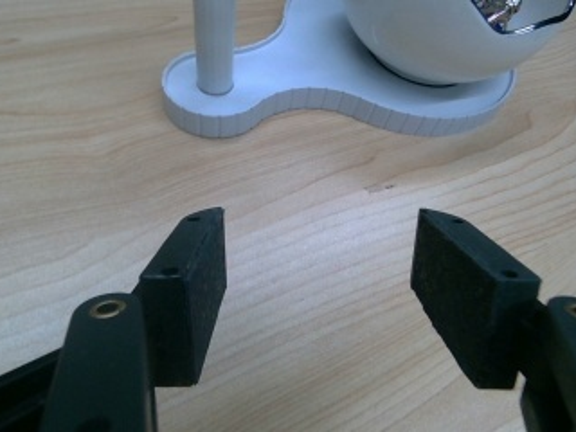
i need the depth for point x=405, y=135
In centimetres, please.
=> 24.2 centimetres.
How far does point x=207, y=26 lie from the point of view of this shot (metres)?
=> 0.183 metres.
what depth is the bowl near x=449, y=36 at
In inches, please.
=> 7.6 inches.
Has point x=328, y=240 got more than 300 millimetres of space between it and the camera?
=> Nope.
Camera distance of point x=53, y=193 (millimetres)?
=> 181 millimetres.
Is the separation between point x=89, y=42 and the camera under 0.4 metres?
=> Yep.
